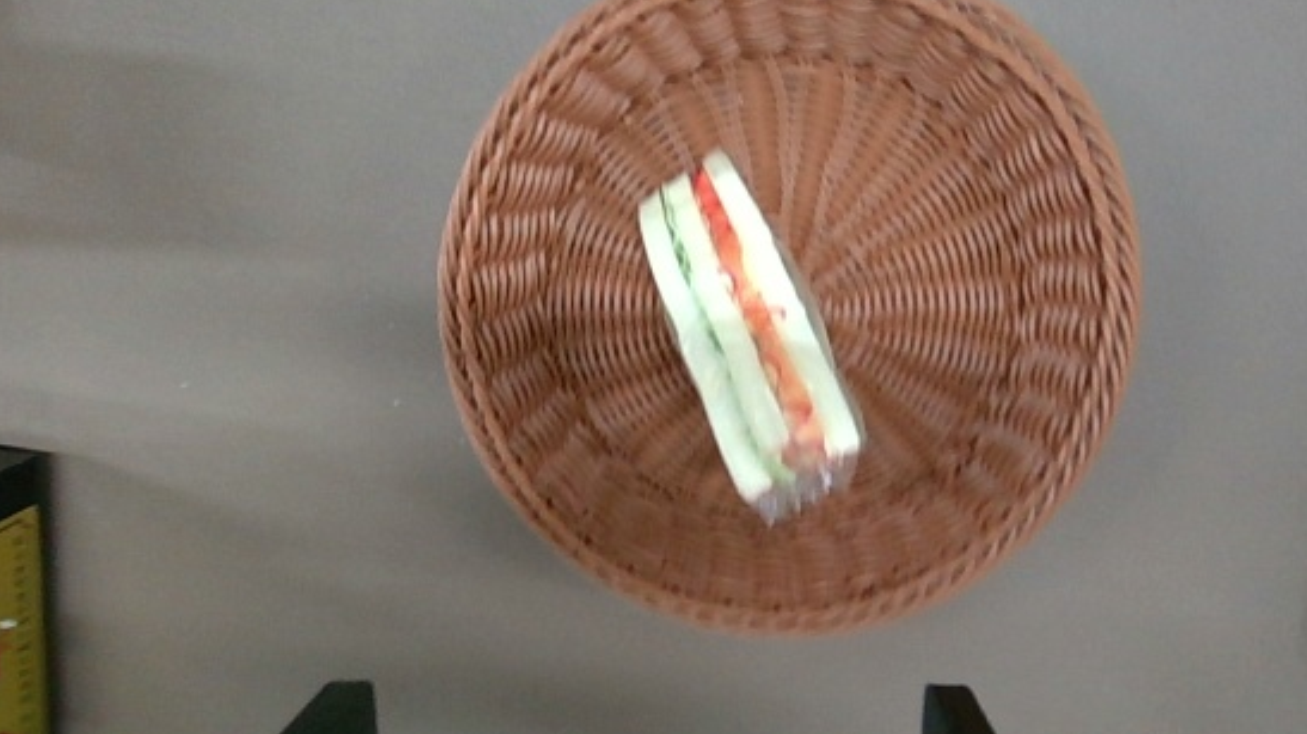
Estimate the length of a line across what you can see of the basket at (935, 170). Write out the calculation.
Real size: about 29.0 cm
Edge pixels: (440, 288), (1138, 288)
Size in the image = 1138 - 440 = 698 px
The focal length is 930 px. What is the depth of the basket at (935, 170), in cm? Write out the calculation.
Distance from the camera = focal length * real size / size in the image = 930 * 29.0 / 698 = 38.6 cm
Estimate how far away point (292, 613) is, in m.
0.48
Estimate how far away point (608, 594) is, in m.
0.48
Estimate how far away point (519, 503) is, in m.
0.41
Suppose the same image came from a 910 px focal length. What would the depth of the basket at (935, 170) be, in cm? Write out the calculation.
Distance from the camera = focal length * real size / size in the image = 910 * 29.0 / 698 = 37.8 cm
